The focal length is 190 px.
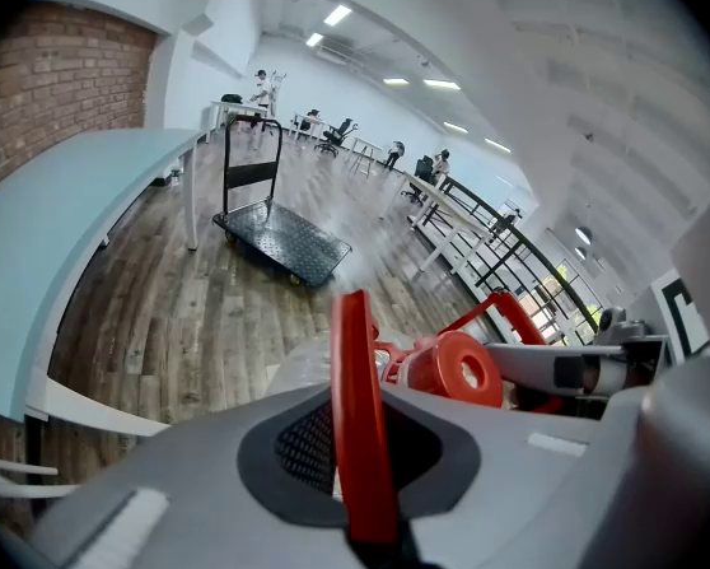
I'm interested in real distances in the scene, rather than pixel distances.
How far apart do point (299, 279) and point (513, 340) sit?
100.99 inches

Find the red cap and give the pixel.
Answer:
[461,369]

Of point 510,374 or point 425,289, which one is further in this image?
point 425,289

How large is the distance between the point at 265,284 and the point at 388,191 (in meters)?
3.942

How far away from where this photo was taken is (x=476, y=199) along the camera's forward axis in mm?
2343

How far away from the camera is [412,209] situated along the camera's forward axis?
3931mm

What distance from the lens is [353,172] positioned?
162.56 inches

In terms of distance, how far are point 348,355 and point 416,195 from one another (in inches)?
215.36

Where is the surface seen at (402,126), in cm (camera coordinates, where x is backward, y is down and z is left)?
(-584.3, -583.7, -179.1)

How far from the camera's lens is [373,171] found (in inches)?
202.75

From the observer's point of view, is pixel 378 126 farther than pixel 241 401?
Yes

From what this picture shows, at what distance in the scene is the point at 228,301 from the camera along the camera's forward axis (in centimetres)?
94.0

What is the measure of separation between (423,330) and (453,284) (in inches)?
45.15

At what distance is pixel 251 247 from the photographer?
3.529 feet

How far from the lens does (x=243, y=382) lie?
0.725 meters

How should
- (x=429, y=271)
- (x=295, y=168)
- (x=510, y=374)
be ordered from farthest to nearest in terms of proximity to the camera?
(x=295, y=168), (x=429, y=271), (x=510, y=374)

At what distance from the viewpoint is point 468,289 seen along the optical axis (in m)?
2.421

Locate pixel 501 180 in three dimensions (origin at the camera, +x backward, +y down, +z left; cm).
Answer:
(-500.8, -344.6, -485.4)
